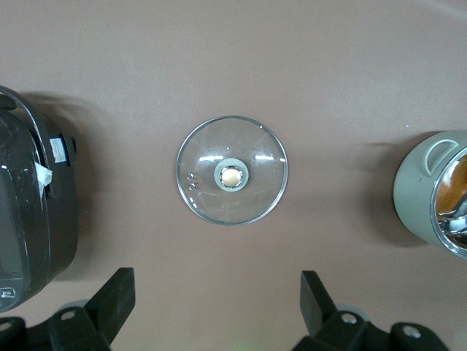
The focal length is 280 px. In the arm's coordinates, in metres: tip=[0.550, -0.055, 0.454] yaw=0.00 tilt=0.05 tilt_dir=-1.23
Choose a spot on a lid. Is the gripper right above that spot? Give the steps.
Lid: pixel (232, 164)
Going straight down, the gripper lands at: (227, 180)
Error right in the picture ≈ 0.012 m
Error up in the picture ≈ 0.031 m
Picture right, in the arm's axes = (cos(yaw), sin(yaw)) = (cos(0.00), sin(0.00)) = (1.000, 0.000)
Picture up, in the arm's axes = (-sin(yaw), cos(yaw)) = (0.000, 1.000)
Move = error right * picture right + error up * picture up = 0.012 * (1.000, 0.000) + 0.031 * (0.000, 1.000) = (0.012, 0.031) m
New position = tip + move = (0.550, -0.055) + (0.012, 0.031) = (0.562, -0.024) m
Distance to move = sqrt(0.012^2 + 0.031^2) = 0.033 m
Lined up (within 0.02 m)? 0.033 >= 0.02, so no
